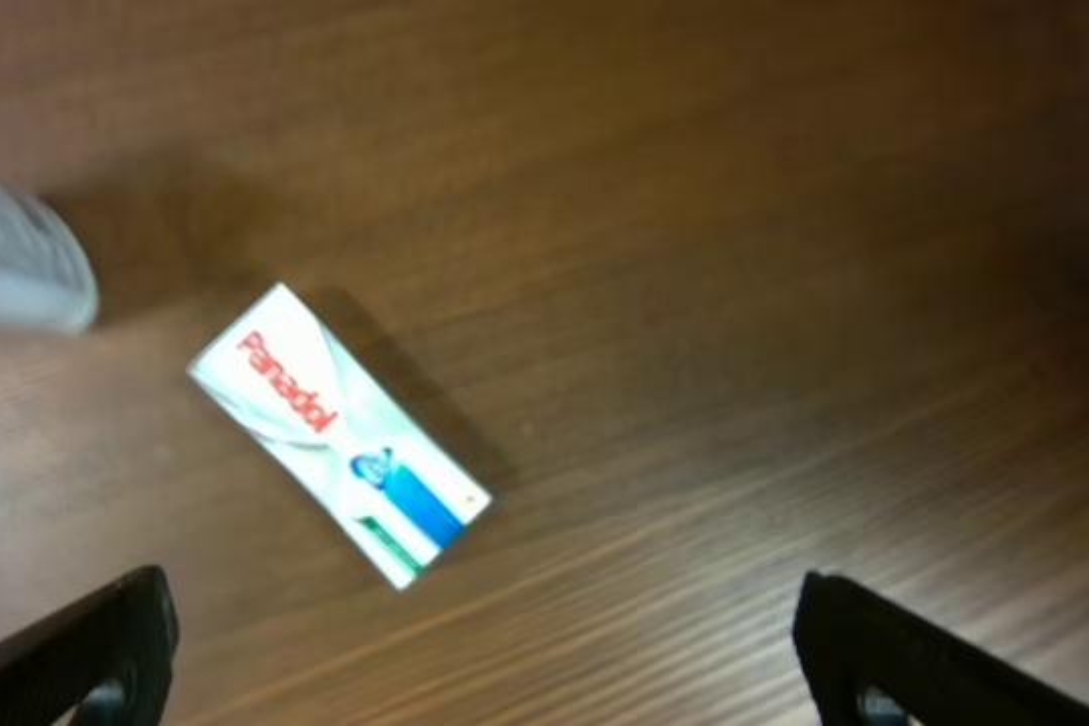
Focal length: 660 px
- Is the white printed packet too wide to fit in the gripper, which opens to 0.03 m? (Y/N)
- Y
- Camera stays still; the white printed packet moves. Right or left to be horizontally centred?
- Right
